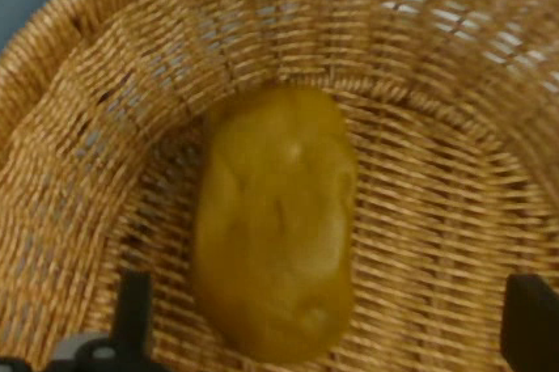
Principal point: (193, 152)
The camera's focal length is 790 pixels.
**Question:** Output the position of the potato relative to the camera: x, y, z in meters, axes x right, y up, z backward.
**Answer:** (0.026, -0.020, -0.244)

